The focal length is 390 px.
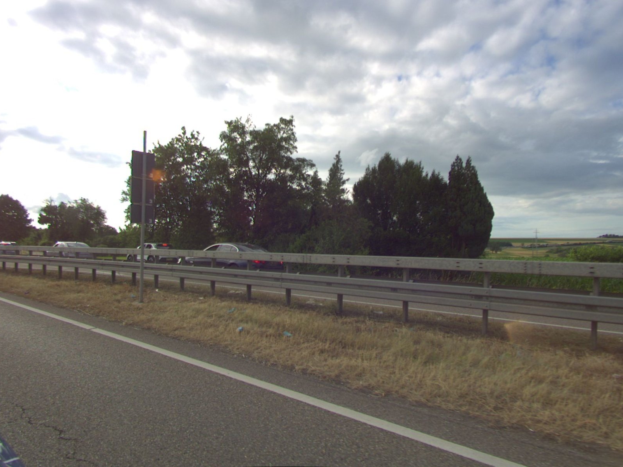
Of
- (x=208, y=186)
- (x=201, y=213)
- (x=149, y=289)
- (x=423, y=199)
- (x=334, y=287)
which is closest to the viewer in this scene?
(x=334, y=287)

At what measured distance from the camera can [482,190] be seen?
2460 centimetres

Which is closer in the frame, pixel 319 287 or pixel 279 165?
pixel 319 287

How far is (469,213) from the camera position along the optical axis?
79.7 ft

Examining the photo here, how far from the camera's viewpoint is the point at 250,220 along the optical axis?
28899mm

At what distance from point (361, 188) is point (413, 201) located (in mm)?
3730

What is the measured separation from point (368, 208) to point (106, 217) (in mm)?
33852

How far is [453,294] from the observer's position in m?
6.09

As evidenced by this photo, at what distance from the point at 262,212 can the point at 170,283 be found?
14.0 metres

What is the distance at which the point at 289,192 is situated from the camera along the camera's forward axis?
29.2 m

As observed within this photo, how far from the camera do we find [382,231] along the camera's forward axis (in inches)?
1044

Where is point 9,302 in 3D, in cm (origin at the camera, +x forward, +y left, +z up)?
(871, 708, -159)

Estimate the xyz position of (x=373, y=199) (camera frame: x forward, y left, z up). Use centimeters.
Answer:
(2725, -429, 232)

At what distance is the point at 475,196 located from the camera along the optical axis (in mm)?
24334

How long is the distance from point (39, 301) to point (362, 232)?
1645cm

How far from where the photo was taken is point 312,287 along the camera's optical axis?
7.60 m

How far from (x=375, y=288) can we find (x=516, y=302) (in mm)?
2159

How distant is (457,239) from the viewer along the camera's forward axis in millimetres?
26008

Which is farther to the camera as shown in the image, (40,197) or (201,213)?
(40,197)

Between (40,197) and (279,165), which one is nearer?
(279,165)

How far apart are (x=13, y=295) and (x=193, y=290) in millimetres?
4664

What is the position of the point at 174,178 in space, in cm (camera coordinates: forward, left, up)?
(3025, 1087, 422)

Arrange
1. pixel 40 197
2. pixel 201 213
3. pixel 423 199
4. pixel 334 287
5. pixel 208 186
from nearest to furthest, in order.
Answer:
pixel 334 287, pixel 423 199, pixel 208 186, pixel 201 213, pixel 40 197
